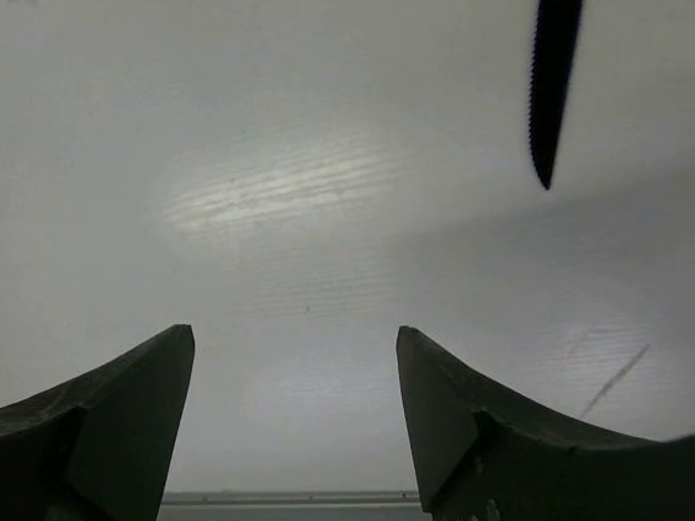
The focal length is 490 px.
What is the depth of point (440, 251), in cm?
28.2
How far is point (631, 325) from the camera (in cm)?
26.0
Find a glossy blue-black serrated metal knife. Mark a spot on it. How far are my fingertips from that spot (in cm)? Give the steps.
Where the fingertips would meet: pixel (292, 338), depth ≈ 14.9 cm
Glossy blue-black serrated metal knife: pixel (556, 17), depth ≈ 23.8 cm
Forward = object depth - fingertip depth = 23.8 - 14.9 = 8.9 cm
Right of the fingertips ≈ 12.8 cm
Down from the fingertips ≈ -14.8 cm
Distance = sqrt(forward^2 + right^2 + down^2) = sqrt(8.9^2 + 12.8^2 + (-14.8)^2) = 21.5 cm
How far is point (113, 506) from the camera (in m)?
0.09
